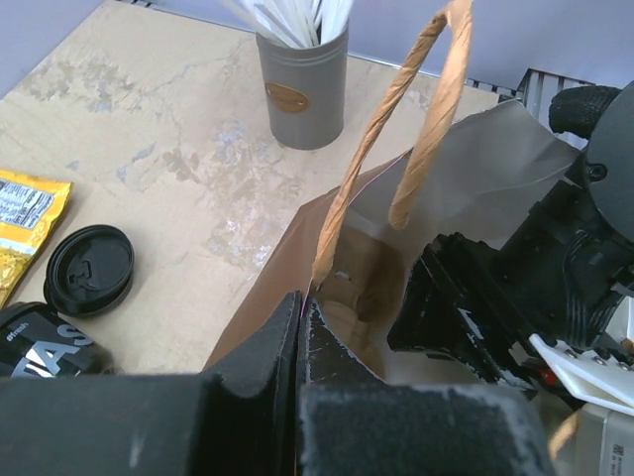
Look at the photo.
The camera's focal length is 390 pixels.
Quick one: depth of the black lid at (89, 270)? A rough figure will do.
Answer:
The black lid at (89, 270) sits about 42 cm away.
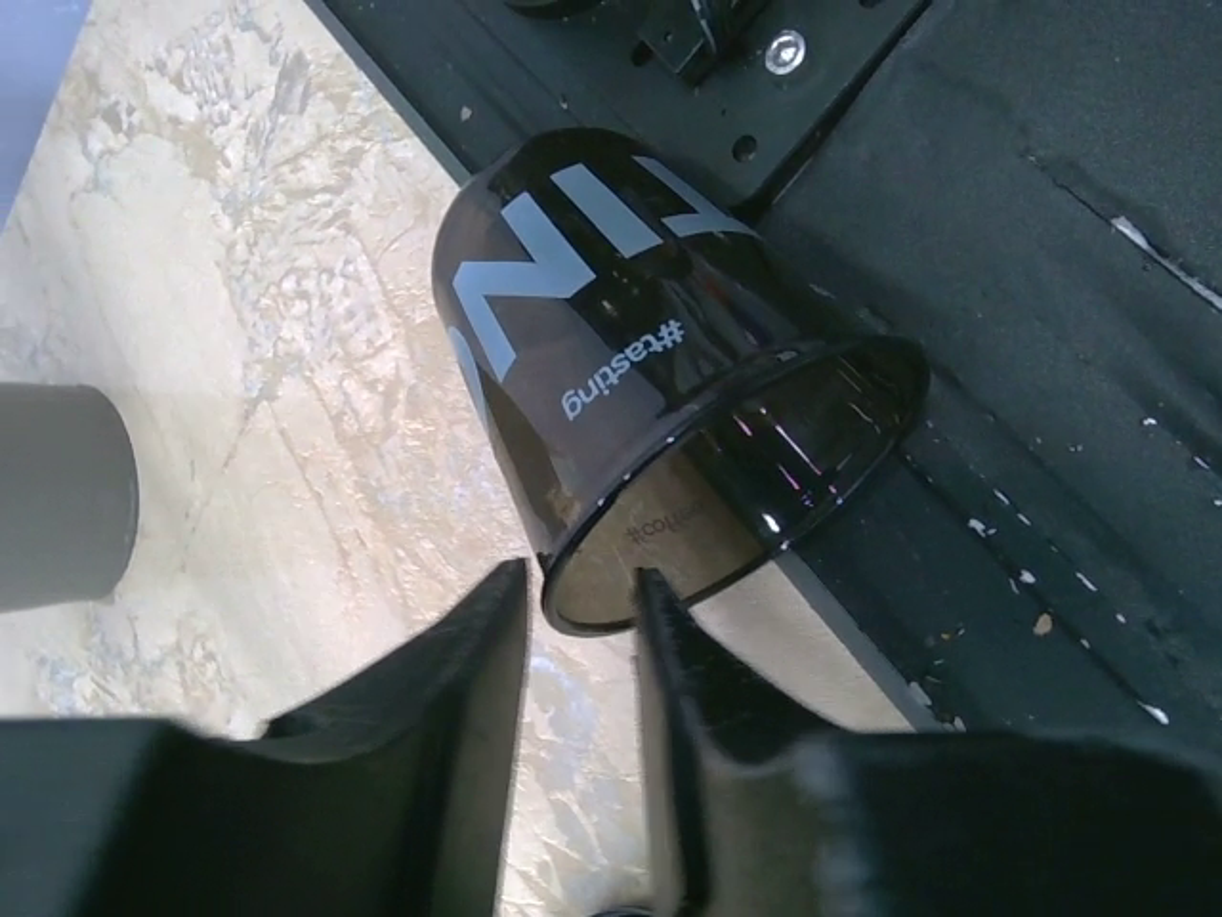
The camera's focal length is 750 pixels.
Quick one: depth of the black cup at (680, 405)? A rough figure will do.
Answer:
The black cup at (680, 405) sits about 11 cm away.
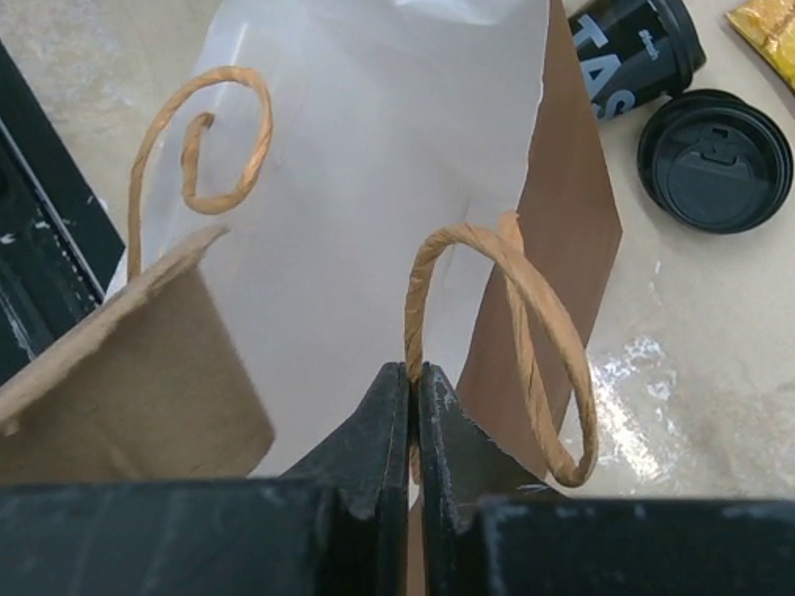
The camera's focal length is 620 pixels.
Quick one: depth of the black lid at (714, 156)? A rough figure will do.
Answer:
The black lid at (714, 156) sits about 42 cm away.
